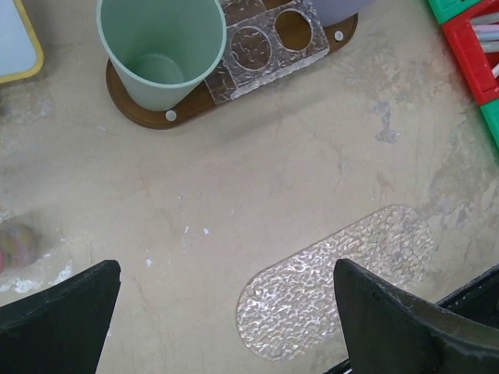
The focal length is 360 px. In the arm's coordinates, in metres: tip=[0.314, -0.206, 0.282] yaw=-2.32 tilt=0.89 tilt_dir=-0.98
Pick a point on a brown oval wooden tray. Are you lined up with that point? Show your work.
Brown oval wooden tray: at (138, 109)
Where the gripper would land if lowered straight down: (173, 236)
Offset right in the picture ~ -0.038 m
Offset up in the picture ~ 0.130 m
Picture right, in the arm's axes = (cos(yaw), sin(yaw)) = (cos(-2.32), sin(-2.32)) = (-0.681, -0.732)
Picture up, in the arm's axes = (-sin(yaw), cos(yaw)) = (0.732, -0.681)
Move = offset right * picture right + offset up * picture up = -0.038 * (-0.681, -0.732) + 0.130 * (0.732, -0.681) = (0.121, -0.061) m
New position = tip + move = (0.314, -0.206) + (0.121, -0.061) = (0.435, -0.267) m
Distance to move = sqrt(0.121**2 + (-0.061)**2) = 0.136 m
Lined up (within 0.02 m)? 0.136 >= 0.02, so no
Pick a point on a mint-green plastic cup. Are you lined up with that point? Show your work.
Mint-green plastic cup: at (162, 37)
Where the gripper would land if lowered straight down: (173, 236)
Offset right in the picture ~ -0.017 m
Offset up in the picture ~ 0.188 m
Picture right, in the arm's axes = (cos(yaw), sin(yaw)) = (cos(-2.32), sin(-2.32)) = (-0.681, -0.732)
Picture up, in the arm's axes = (-sin(yaw), cos(yaw)) = (0.732, -0.681)
Move = offset right * picture right + offset up * picture up = -0.017 * (-0.681, -0.732) + 0.188 * (0.732, -0.681) = (0.149, -0.116) m
New position = tip + move = (0.314, -0.206) + (0.149, -0.116) = (0.463, -0.322) m
Distance to move = sqrt(0.149**2 + (-0.116)**2) = 0.189 m
Lined up (within 0.02 m)? 0.189 >= 0.02, so no
